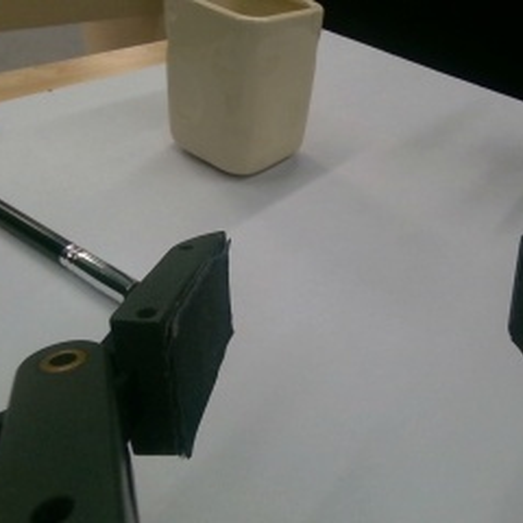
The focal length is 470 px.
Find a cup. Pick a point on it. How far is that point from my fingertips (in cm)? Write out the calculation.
Where the fingertips would meet: pixel (367, 270), depth ≈ 11.2 cm
Cup: pixel (242, 42), depth ≈ 27.0 cm
Ahead = object depth - fingertip depth = 27.0 - 11.2 = 15.8 cm
Right of the fingertips ≈ -5.7 cm
Down from the fingertips ≈ -12.8 cm
Distance = √(ahead² + right² + down²) = √(15.8² + (-5.7)² + (-12.8)²) = 21.1 cm
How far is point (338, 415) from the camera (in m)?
0.209
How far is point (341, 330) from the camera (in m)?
0.246
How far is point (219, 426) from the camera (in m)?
0.195
